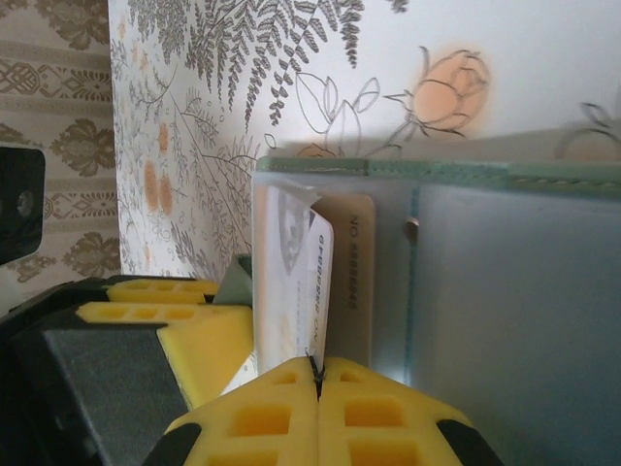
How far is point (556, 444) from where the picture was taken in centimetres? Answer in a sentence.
It's 7.3 centimetres away.
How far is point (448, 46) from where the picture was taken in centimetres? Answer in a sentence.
It's 8.2 centimetres away.
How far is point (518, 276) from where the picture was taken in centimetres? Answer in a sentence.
It's 7.6 centimetres away.
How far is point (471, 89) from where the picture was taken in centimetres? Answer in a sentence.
It's 7.9 centimetres away.
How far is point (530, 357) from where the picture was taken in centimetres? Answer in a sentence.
It's 7.5 centimetres away.
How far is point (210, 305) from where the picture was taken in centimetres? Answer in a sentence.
It's 14.7 centimetres away.
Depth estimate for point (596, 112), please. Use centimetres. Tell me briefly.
6.2 centimetres from the camera.
